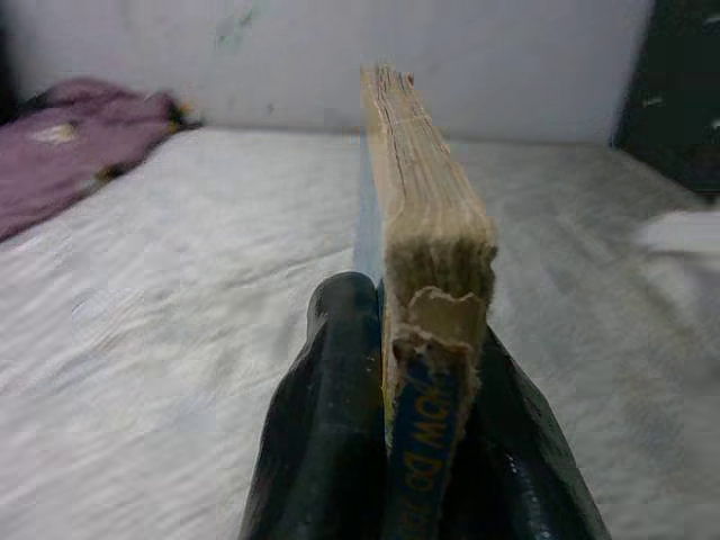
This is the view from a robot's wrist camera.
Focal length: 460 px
Q1. Estimate how far from the lens pixel 117,246 is. I need it in mm. Return JSON.
A1. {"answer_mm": 726}

Q2. Find the distance between pixel 370,395 and the camera. I need it in mm. Return JSON.
A2. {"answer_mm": 64}

Q3. Give me the depth of pixel 614,276. I need it in mm. Return JSON.
A3. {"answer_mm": 697}

Q4. Which object lies further away from the lens, pixel 192,519 or pixel 24,209? Return JSON.
A4. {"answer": "pixel 24,209"}

Q5. What is the true 3D distance from pixel 117,246 to pixel 24,209 (mm)? Return JSON.
A5. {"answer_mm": 238}

Q6. What is the depth value of pixel 65,231 (mm)? Return JSON.
A6. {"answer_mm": 770}

